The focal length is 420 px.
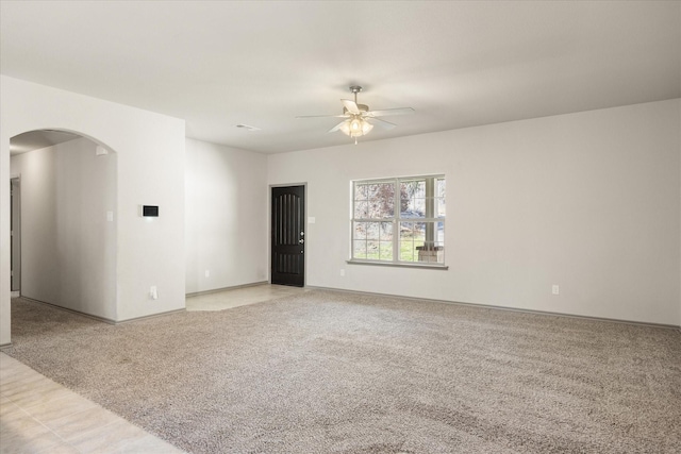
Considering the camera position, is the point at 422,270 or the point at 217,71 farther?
the point at 422,270

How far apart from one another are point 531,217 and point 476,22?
134 inches

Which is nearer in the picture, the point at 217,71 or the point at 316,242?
the point at 217,71

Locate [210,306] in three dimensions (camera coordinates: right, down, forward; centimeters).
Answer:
(-190, 116, 605)

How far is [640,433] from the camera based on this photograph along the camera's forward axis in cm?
242

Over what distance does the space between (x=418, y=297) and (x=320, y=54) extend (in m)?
4.23

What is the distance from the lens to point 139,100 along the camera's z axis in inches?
190

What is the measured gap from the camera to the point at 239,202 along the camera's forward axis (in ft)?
25.6

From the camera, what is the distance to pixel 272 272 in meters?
8.34

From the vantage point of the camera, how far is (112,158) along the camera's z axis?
16.5ft

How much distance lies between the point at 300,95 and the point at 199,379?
3024 mm

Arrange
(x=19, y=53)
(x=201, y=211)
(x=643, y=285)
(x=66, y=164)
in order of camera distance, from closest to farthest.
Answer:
(x=19, y=53) < (x=643, y=285) < (x=66, y=164) < (x=201, y=211)

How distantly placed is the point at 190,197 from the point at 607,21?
600 cm

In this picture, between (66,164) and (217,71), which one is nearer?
(217,71)

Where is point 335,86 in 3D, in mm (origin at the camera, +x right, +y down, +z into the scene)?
(-49, -1451, 4297)

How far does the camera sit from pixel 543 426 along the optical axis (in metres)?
2.49

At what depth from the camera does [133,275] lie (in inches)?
201

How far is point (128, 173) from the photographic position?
505cm

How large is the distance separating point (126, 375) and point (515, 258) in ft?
15.9

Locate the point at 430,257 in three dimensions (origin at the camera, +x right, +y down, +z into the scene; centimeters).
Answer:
(142, 49, 657)

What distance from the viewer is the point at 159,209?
5375 millimetres

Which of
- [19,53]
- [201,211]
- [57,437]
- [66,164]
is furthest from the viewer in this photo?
[201,211]

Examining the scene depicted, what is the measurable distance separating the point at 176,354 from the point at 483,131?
16.1 feet
